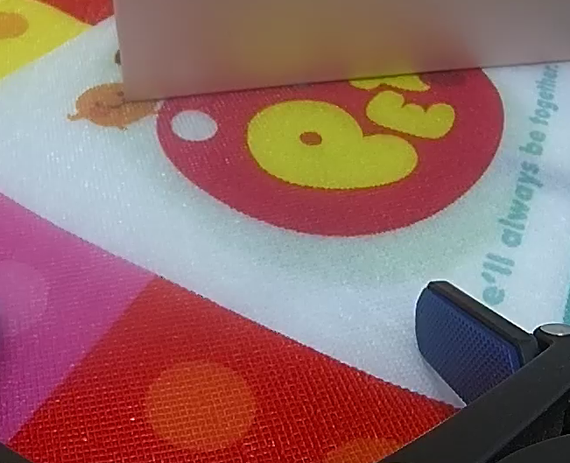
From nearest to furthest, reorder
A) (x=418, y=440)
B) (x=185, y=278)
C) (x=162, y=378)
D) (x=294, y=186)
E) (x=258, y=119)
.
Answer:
1. (x=418, y=440)
2. (x=162, y=378)
3. (x=185, y=278)
4. (x=294, y=186)
5. (x=258, y=119)

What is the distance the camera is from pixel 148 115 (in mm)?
210

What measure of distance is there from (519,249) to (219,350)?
8.7 cm

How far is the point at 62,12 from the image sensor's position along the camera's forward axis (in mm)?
256

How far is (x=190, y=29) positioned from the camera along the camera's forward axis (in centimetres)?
20.2

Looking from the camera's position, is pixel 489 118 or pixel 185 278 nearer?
pixel 185 278

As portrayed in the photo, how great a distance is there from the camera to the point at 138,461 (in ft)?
0.417

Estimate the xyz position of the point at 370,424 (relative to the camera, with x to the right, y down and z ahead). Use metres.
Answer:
(0.019, 0.042, 0.138)

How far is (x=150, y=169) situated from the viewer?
19.1 centimetres

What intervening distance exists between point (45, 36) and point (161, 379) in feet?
0.540

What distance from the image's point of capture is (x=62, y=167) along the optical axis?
0.615 ft

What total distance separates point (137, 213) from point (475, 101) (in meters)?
0.127

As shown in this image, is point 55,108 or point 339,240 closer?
point 339,240

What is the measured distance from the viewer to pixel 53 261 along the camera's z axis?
161 mm

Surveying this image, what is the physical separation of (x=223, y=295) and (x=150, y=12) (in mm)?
95

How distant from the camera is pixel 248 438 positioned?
0.134 metres

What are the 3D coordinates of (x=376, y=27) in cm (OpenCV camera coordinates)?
(3.3, -7.0, 21.8)

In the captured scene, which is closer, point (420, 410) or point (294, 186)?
point (420, 410)

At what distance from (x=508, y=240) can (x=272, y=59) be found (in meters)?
0.099

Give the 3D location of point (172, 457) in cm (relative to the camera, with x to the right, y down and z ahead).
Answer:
(-2.2, 4.7, 12.9)

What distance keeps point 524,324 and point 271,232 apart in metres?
0.071

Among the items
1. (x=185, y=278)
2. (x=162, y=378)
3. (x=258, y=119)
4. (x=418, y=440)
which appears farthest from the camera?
(x=258, y=119)

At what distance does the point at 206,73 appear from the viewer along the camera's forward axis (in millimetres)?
215
